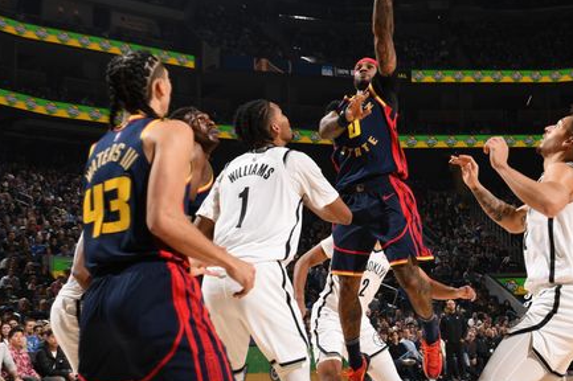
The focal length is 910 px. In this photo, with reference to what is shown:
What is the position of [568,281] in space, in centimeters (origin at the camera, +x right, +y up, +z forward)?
(143, -46, 449)

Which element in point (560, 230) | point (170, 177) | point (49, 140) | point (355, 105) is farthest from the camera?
point (49, 140)

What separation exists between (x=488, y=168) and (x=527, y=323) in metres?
34.2

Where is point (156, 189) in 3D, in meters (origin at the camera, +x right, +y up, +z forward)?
(-0.45, 0.00, 3.23)

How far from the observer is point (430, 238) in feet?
107

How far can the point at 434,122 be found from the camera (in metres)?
37.6

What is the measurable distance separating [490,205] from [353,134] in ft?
4.83

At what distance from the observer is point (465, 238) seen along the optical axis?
3287cm

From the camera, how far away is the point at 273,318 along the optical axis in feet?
15.0

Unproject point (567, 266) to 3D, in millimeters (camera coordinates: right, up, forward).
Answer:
(1427, -389, 4519)

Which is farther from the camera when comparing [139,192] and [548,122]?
[548,122]

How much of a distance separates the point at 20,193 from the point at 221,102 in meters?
11.2

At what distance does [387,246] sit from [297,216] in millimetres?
1767

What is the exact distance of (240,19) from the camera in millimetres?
38031

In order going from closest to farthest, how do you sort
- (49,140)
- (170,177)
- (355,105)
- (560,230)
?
(170,177)
(560,230)
(355,105)
(49,140)

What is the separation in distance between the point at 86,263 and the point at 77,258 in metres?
0.96

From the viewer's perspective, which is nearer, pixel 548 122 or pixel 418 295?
pixel 418 295

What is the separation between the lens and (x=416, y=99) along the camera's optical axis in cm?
3793

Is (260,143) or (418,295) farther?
(418,295)

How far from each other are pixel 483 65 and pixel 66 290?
34.1 metres

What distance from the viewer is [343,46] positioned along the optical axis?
38.4 metres

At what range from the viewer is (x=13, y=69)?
33015 mm

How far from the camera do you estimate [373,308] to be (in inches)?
885
